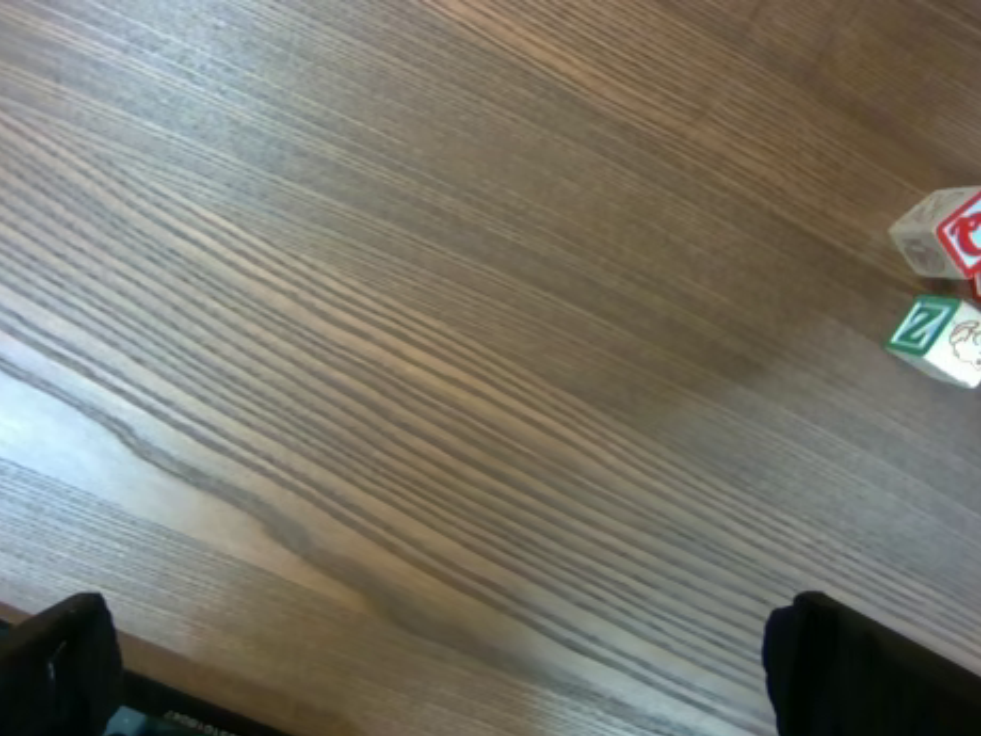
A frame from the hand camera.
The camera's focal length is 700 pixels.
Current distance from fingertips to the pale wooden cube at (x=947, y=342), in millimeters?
311 millimeters
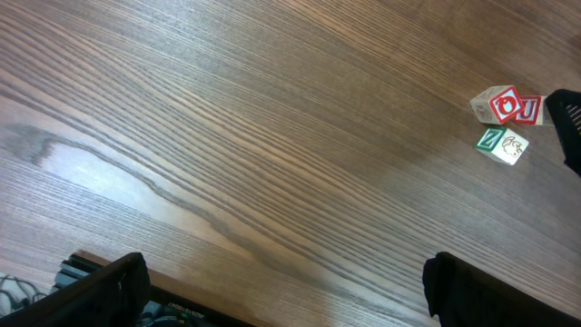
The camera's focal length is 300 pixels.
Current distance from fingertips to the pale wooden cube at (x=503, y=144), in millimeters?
313 millimeters
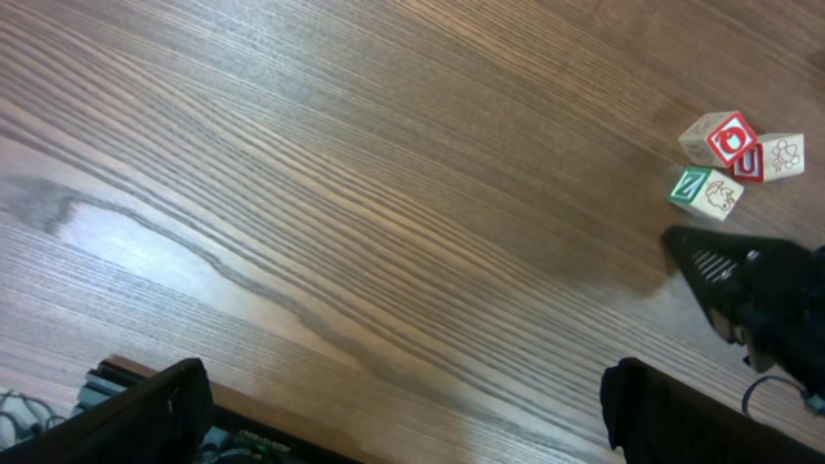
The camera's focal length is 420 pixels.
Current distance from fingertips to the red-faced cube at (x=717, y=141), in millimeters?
314 millimeters
